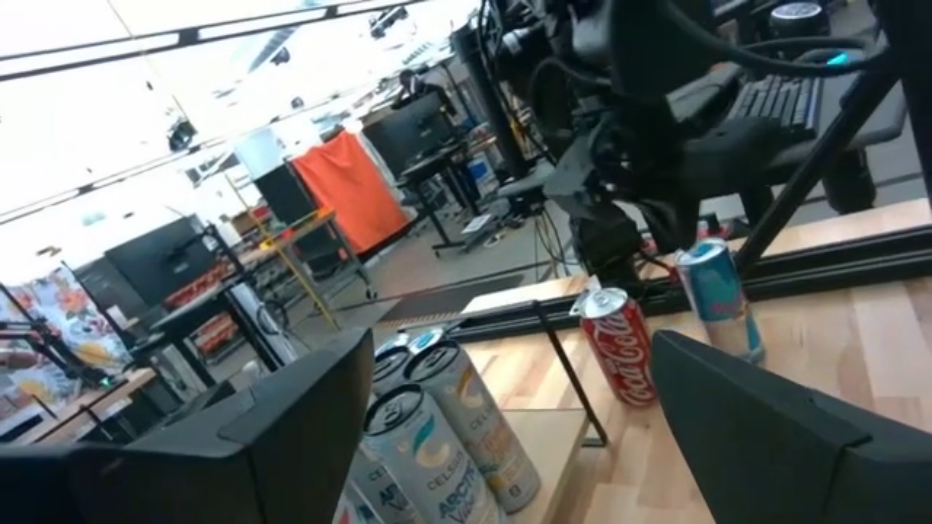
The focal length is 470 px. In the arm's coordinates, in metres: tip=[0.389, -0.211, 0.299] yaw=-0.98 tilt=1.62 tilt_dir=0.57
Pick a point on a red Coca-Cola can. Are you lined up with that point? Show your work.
Red Coca-Cola can: pixel (619, 342)
Where the gripper would land if lowered straight down: below the image
Offset right in the image ≈ 0.063 m
Offset up in the image ≈ 0.338 m
Image right, in the arm's axes = (cos(yaw), sin(yaw)) = (cos(-0.98), sin(-0.98)) = (0.557, -0.830)
Image up, in the arm's axes = (-sin(yaw), cos(yaw)) = (0.830, 0.557)
Move = offset right × image right + offset up × image up = 0.063 × (0.557, -0.830) + 0.338 × (0.830, 0.557) = (0.316, 0.136) m
New position = tip + move = (0.389, -0.211) + (0.316, 0.136) = (0.705, -0.075) m
Distance to move = √(0.316² + 0.136²) = 0.344 m
Lined up (within 0.02 m)? 0.344 ≥ 0.02, so no
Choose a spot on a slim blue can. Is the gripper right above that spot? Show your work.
Slim blue can: pixel (715, 291)
Where the gripper would land if lowered straight down: below the image
Offset right in the image ≈ 0.167 m
Offset up in the image ≈ 0.337 m
Image right, in the arm's axes = (cos(yaw), sin(yaw)) = (cos(-0.98), sin(-0.98)) = (0.557, -0.830)
Image up, in the arm's axes = (-sin(yaw), cos(yaw)) = (0.830, 0.557)
Move = offset right × image right + offset up × image up = 0.167 × (0.557, -0.830) + 0.337 × (0.830, 0.557) = (0.373, 0.049) m
New position = tip + move = (0.389, -0.211) + (0.373, 0.049) = (0.762, -0.162) m
Distance to move = √(0.373² + 0.049²) = 0.376 m
Lined up (within 0.02 m)? 0.376 ≥ 0.02, so no
